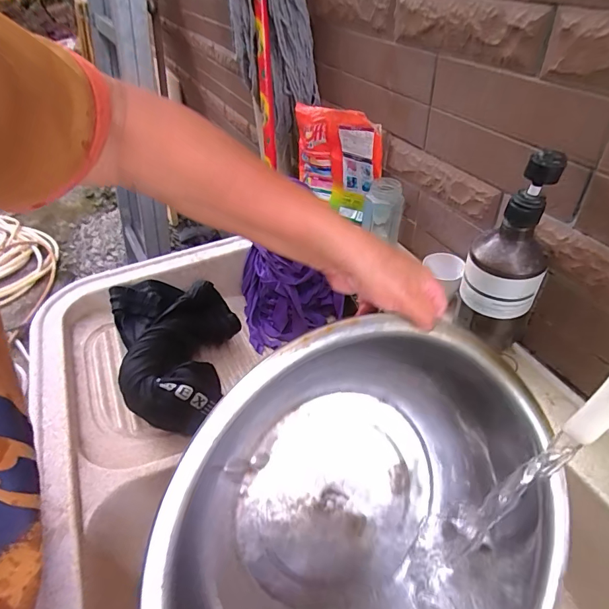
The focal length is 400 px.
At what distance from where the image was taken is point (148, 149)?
0.302m

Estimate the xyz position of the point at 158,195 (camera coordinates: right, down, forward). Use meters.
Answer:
(-0.122, -0.091, 0.338)

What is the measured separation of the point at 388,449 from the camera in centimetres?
48.5

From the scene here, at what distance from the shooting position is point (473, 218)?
54.8cm

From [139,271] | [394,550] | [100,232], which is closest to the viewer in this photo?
[394,550]

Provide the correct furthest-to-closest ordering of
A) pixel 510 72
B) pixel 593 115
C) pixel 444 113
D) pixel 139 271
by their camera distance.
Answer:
pixel 139 271
pixel 444 113
pixel 510 72
pixel 593 115

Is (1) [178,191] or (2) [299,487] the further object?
(2) [299,487]

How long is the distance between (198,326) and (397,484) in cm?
35.4

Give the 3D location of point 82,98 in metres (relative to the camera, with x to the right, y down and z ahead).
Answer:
(-0.143, -0.133, 0.260)

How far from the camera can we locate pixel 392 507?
48.6 cm

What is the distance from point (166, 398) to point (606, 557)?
50.0 cm

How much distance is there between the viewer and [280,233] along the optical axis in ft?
1.086

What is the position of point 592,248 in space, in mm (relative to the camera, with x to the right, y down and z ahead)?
(294, -57, 412)

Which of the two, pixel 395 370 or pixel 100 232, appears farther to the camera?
pixel 100 232

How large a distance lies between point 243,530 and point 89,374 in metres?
0.309

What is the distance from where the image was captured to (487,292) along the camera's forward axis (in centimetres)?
45.9

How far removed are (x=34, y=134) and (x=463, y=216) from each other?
50.1cm

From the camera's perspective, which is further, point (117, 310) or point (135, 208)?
point (135, 208)

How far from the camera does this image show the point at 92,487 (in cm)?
43.6

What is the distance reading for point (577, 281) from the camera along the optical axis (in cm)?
44.1

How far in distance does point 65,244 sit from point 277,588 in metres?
2.087

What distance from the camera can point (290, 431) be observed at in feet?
1.469

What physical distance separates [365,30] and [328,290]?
406 millimetres
